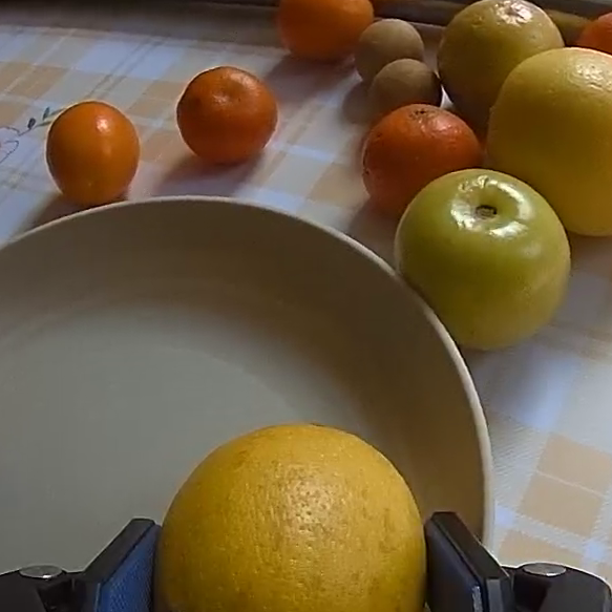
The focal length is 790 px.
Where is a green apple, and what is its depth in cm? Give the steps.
Location: (478, 241)
Edges: (429, 184), (544, 323)
Size in pixels = sqrt((544 - 429)^2 + (323 - 184)^2) = 180 px
Real size ≈ 4.6 cm
Depth = focal length * real size / size in pixels = 790 * 4.6 / 180 = 20.2 cm
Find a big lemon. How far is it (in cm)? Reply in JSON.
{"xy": [291, 545], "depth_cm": 11.7}
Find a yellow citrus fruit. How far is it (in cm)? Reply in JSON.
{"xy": [489, 38], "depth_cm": 24.0}
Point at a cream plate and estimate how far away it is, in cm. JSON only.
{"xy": [128, 336], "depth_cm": 23.4}
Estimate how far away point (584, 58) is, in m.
0.205
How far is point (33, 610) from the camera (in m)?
0.087
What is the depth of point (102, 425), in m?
0.220
